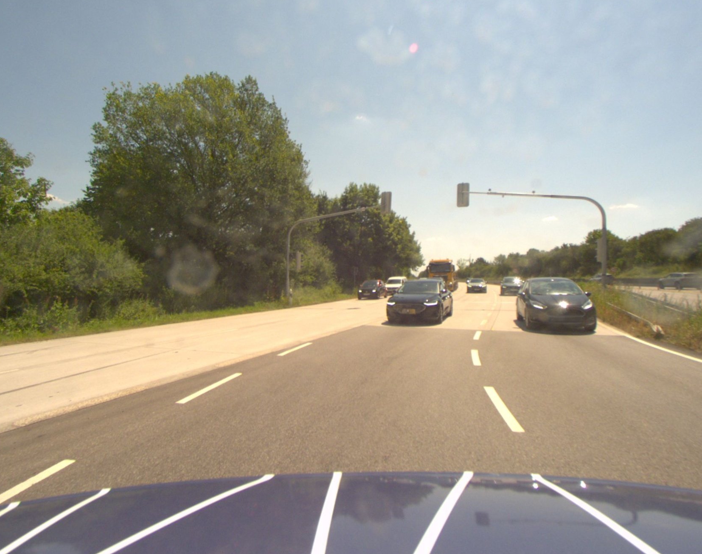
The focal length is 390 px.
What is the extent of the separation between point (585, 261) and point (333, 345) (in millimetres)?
85052

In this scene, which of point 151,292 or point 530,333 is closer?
point 530,333

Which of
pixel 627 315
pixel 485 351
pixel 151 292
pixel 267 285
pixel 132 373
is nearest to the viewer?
pixel 132 373

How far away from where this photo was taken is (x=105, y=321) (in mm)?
15025

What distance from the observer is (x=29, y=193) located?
1569 cm

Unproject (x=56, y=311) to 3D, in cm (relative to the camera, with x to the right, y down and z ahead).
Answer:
(-985, 114, 1249)

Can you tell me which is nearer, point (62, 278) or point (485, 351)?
point (485, 351)

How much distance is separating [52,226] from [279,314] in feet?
34.7

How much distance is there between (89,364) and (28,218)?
11.2 metres

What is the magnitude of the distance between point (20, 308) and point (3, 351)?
4.20 metres

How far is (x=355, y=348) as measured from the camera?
893cm

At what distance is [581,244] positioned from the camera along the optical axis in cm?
7700

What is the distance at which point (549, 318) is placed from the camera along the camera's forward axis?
1123cm

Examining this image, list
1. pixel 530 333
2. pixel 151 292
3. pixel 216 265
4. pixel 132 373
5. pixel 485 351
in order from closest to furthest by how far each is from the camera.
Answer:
pixel 132 373, pixel 485 351, pixel 530 333, pixel 151 292, pixel 216 265

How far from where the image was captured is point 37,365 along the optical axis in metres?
7.90

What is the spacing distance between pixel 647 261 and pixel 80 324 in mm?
67638

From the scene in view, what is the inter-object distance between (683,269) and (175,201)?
53566 millimetres

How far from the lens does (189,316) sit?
16038mm

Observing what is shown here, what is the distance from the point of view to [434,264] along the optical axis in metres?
41.5

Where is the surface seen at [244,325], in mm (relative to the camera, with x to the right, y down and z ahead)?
(-4022, 1819, 14282)

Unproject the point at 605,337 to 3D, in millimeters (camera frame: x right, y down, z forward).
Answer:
(6651, 1582, 10375)

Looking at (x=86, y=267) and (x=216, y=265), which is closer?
(x=86, y=267)

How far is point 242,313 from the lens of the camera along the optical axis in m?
18.8
